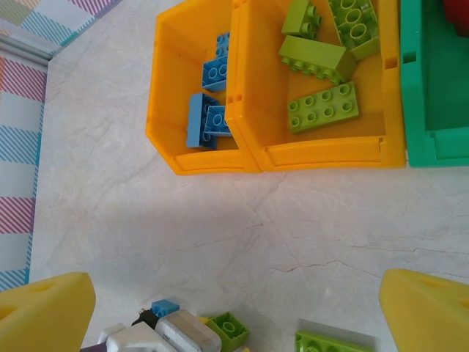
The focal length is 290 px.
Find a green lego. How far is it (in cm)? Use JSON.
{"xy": [333, 105], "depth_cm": 25.8}
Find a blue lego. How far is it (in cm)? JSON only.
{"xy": [198, 139], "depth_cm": 32.7}
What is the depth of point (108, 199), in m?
0.491
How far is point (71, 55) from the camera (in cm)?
65.7
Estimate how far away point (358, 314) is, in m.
0.238
